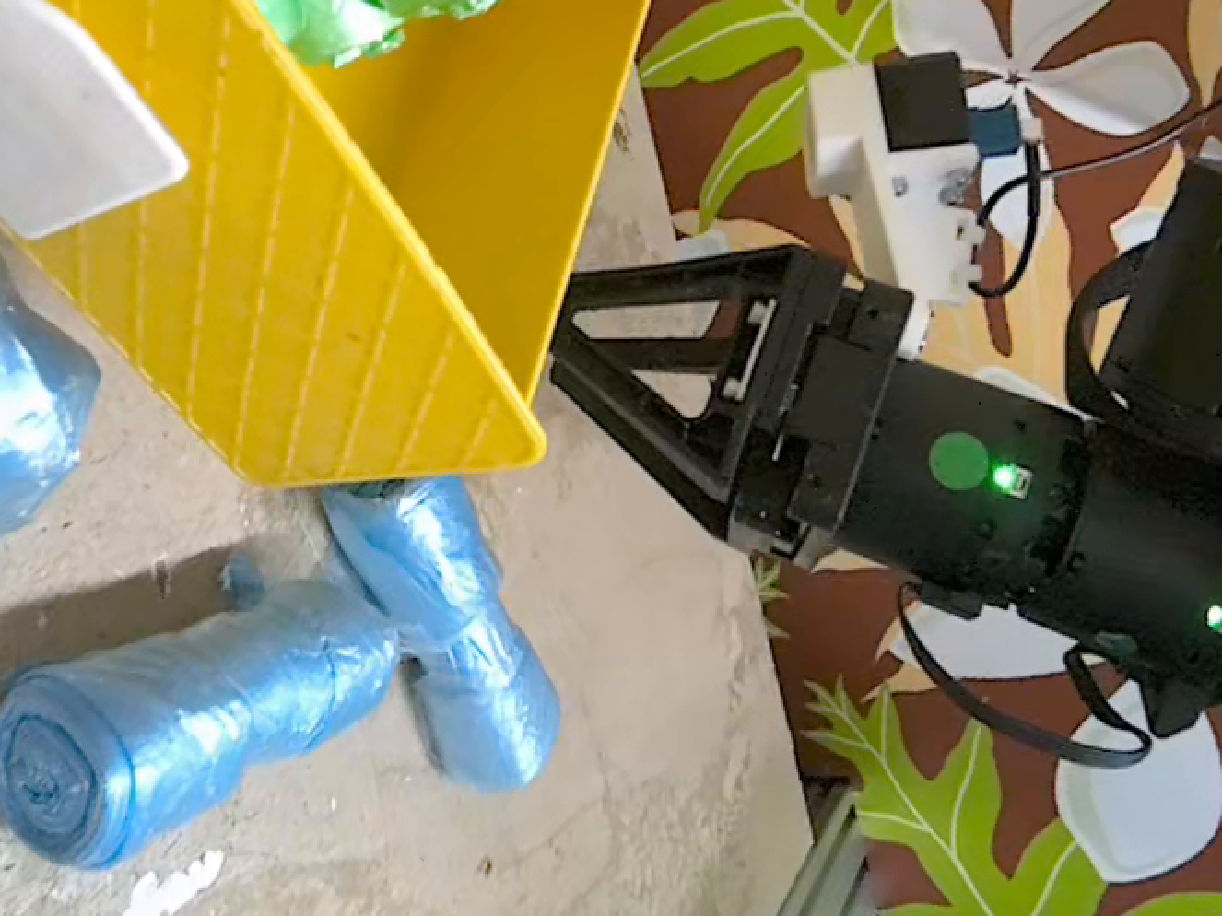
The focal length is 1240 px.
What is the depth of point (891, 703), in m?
0.720
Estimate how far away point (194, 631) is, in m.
0.282
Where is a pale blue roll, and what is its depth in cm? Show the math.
Position in the image: (137, 730)
Opposite edges: (149, 640), (236, 792)
Apparent size = sqrt((236 - 149)^2 + (792 - 640)^2) = 175 px
Physical size: about 3.6 cm
Distance = focal length * physical size / apparent size = 1240 * 3.6 / 175 = 25.5 cm
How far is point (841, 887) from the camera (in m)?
0.690
